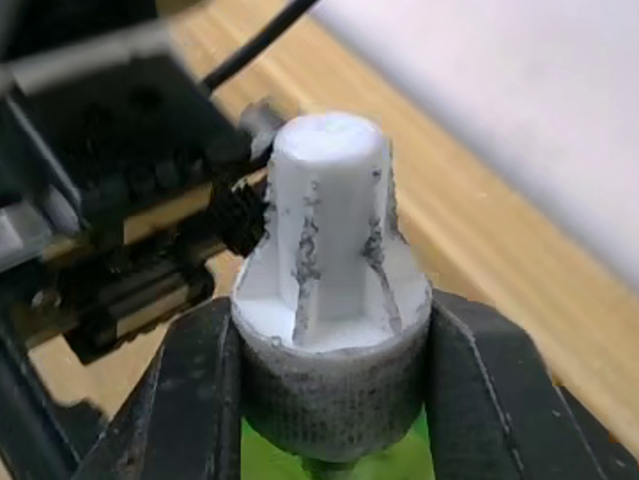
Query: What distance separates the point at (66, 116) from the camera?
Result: Approx. 4.8 inches.
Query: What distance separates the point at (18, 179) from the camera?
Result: Approx. 4.9 inches.
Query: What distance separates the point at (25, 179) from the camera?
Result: Approx. 4.9 inches.
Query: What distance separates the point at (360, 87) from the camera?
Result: Approx. 16.6 inches.
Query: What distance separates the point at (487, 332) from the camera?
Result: Approx. 3.1 inches.
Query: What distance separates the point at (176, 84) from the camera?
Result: Approx. 5.3 inches.
